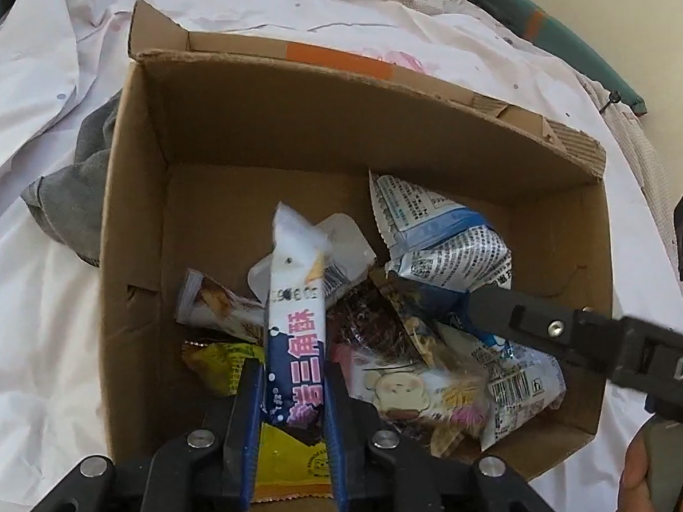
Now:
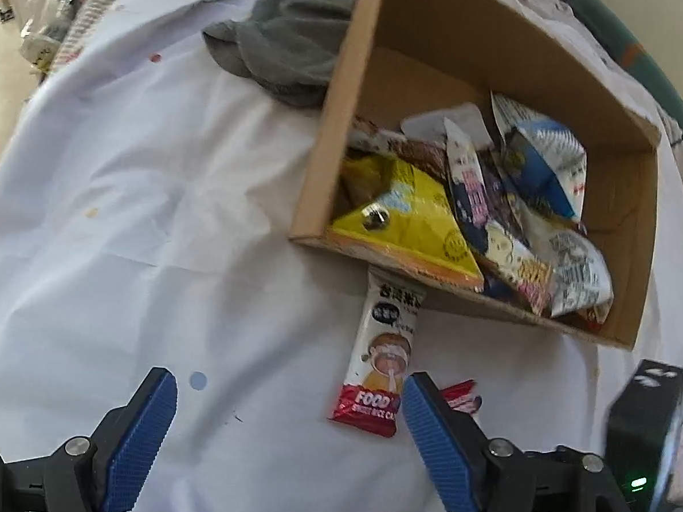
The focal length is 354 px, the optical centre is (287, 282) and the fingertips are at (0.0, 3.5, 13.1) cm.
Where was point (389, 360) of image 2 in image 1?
out of view
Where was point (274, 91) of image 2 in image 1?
[96, 266]
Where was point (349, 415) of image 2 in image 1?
out of view
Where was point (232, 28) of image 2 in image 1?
[37, 194]
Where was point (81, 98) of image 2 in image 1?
out of view
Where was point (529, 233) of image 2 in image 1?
[443, 354]
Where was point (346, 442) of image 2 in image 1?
out of view
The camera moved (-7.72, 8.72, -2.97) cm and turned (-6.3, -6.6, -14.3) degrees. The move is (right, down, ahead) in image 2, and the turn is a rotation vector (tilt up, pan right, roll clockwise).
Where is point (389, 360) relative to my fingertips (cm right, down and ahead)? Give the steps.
Match in image 1: out of view, so can't triangulate
Depth by eye ≈ 20.0 cm
Right of the camera ≈ 6.0 cm
Down from the camera ≈ 4.6 cm
Offset = (right, down, depth) − fingertips = (6.0, 4.6, 20.0) − (0.0, 3.5, 13.1) = (6.0, 1.1, 6.9) cm
Would closing now pinch that exact spot? no
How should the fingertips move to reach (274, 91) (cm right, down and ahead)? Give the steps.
Match in image 1: (96, 266)
Lens distortion: too large to triangulate
Depth by eye ≈ 24.9 cm
Right of the camera ≈ -1.1 cm
Down from the camera ≈ -15.0 cm
Offset = (right, down, depth) − fingertips = (-1.1, -15.0, 24.9) − (0.0, 3.5, 13.1) = (-1.1, -18.5, 11.8) cm
Would closing now pinch that exact spot? no
